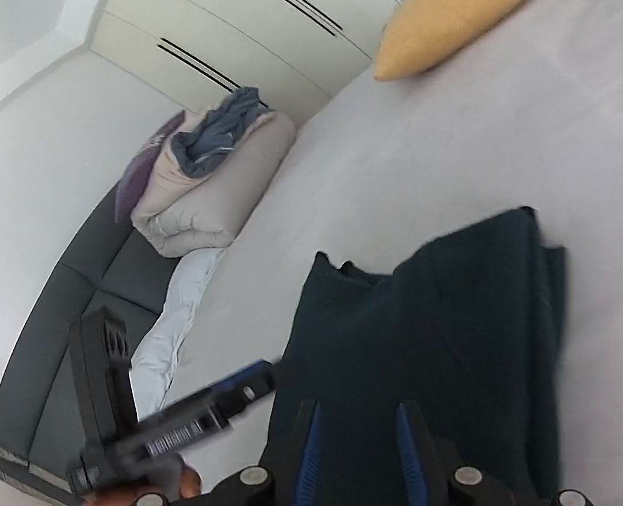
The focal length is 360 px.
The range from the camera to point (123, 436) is 0.177 m.
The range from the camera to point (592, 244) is 0.157 m.
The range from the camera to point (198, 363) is 0.752 m.
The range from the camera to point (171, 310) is 1.179 m.
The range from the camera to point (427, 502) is 0.060 m.
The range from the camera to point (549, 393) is 0.117 m.
